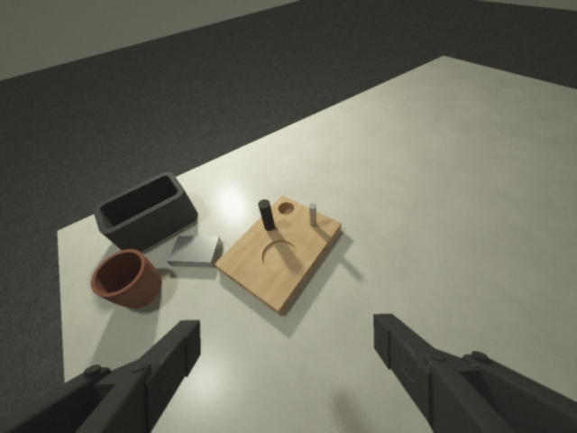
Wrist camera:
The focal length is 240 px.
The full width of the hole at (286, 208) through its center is 2.6cm.
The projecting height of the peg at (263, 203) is 5.1cm.
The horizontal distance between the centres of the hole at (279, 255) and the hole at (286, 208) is 8.5cm.
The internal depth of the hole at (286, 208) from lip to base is 1.6cm.
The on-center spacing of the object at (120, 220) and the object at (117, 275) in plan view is 11.8cm.
